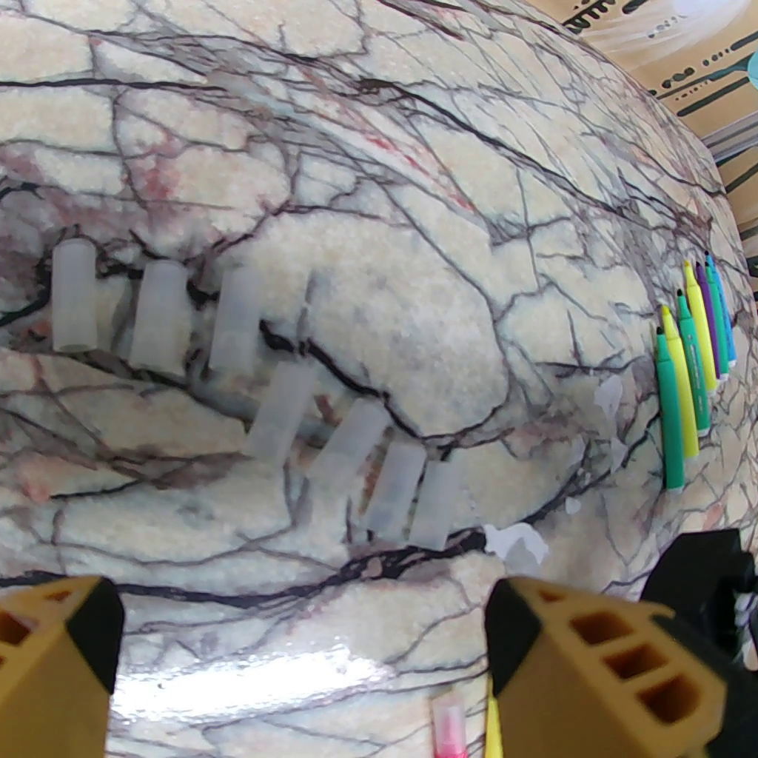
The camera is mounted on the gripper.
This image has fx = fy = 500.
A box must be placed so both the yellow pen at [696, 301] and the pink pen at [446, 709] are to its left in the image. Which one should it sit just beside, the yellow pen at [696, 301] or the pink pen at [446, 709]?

the yellow pen

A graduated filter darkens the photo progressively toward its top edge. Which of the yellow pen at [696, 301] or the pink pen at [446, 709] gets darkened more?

the yellow pen

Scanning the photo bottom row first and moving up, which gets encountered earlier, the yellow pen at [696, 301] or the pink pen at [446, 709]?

the pink pen

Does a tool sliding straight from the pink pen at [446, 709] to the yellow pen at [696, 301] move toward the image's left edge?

no

